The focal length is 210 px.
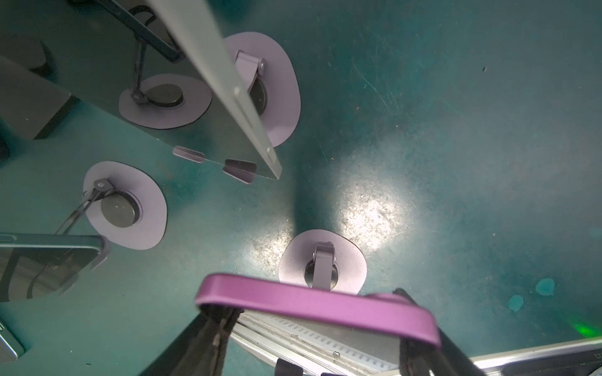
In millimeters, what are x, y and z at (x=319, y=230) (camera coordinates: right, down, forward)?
(7, 43, 196)

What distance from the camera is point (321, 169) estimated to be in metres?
0.18

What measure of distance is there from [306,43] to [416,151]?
0.12 m

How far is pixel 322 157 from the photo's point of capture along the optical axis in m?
0.18

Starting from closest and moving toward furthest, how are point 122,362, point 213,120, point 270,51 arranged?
point 213,120 → point 270,51 → point 122,362

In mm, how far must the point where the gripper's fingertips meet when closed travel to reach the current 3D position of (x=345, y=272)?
120

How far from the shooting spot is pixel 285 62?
0.16 metres

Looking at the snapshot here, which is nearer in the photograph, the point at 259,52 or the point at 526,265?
the point at 259,52

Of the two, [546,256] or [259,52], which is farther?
[546,256]

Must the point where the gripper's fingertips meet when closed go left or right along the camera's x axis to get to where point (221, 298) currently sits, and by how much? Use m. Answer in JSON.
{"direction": "left", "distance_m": 0.022}

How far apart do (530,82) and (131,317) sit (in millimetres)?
432

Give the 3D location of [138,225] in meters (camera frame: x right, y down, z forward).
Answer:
(-0.171, 0.040, 0.206)

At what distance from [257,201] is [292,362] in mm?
117

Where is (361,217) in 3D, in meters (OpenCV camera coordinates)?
(0.045, 0.031, 0.190)

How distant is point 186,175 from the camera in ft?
0.63

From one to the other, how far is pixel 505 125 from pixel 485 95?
28 mm

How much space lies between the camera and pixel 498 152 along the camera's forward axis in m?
0.17

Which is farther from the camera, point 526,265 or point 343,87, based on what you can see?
point 526,265

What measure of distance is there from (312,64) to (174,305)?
27.0cm

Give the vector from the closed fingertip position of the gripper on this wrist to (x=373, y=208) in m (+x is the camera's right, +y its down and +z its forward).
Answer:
(0.056, -0.028, 0.092)

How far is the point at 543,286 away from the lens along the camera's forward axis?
195mm

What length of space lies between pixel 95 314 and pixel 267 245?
22.6 cm

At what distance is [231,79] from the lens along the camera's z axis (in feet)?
0.14

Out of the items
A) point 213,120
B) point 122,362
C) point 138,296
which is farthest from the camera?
point 122,362

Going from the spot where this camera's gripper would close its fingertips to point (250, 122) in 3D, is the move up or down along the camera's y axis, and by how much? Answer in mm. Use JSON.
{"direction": "up", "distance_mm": 65}

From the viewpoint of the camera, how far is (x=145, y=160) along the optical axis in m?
0.19

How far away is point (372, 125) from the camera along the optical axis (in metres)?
0.17
